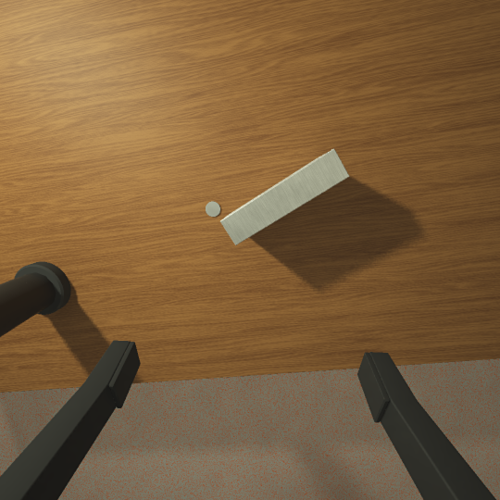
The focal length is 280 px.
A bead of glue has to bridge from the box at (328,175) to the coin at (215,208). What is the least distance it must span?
About 1.6cm.
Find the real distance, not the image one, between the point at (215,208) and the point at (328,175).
About 18.0cm.
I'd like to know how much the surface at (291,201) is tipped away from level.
About 0 deg.
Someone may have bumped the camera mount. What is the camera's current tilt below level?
About 77 deg.
